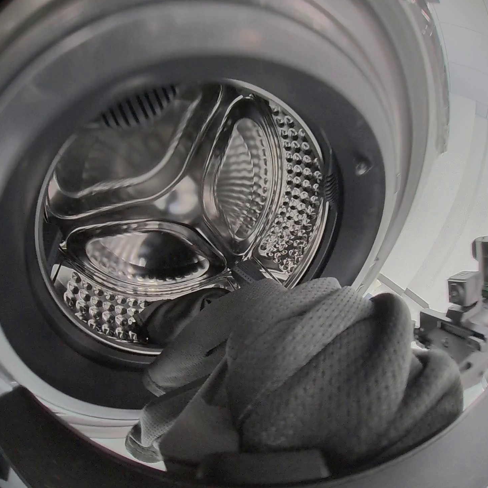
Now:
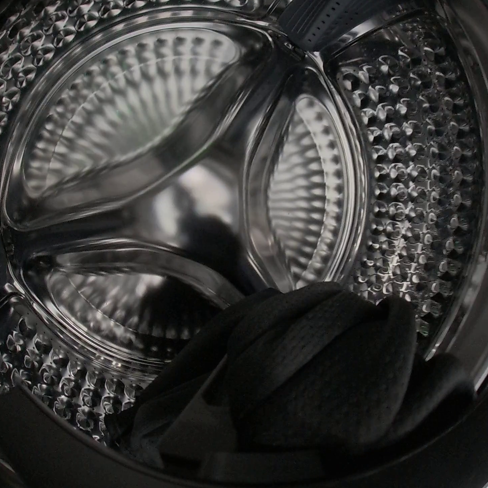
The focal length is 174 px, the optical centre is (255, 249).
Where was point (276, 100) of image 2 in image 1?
[219, 132]
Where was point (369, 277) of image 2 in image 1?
[278, 230]
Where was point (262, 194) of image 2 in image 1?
[209, 189]
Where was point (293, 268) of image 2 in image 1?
[229, 224]
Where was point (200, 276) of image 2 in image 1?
[179, 230]
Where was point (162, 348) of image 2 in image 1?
[156, 274]
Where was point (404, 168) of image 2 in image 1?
[301, 169]
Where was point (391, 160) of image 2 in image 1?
[295, 162]
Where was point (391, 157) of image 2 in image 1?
[295, 160]
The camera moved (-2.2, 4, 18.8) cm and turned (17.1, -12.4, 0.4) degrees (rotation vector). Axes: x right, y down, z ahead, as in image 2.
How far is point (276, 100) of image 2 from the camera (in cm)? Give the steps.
In image 1: (219, 132)
Lens distortion: too large to triangulate
Depth by eye ≈ 15.3 cm
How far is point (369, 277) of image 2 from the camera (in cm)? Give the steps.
In image 1: (278, 230)
Lens distortion: too large to triangulate
Depth by eye ≈ 24.6 cm
